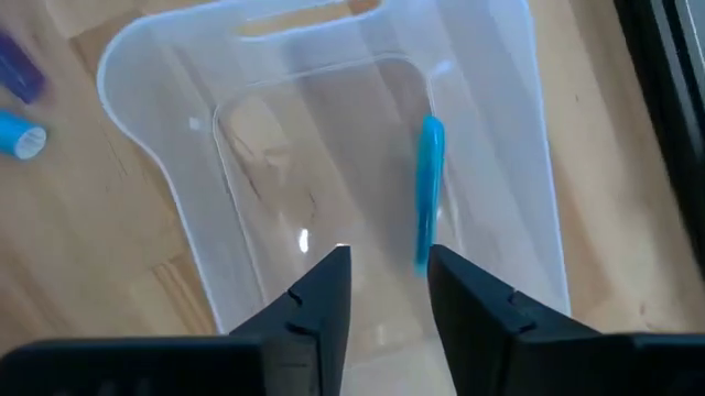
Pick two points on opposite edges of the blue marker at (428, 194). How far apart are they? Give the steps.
True size ≈ 9.1 cm
Edge pixels: (424, 275), (432, 116)
Size in pixels = √((432 - 424)² + (275 - 116)²) = 159 px
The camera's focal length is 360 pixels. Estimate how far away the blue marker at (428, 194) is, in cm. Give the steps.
Distance = focal length · true size / size in pixels = 360 · 9.1 / 159 = 20.6 cm
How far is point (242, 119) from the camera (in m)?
0.187
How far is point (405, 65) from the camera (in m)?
0.192
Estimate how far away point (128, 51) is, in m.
0.177
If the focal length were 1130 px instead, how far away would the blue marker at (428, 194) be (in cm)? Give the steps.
Distance = focal length · true size / size in pixels = 1130 · 9.1 / 159 = 64.7 cm
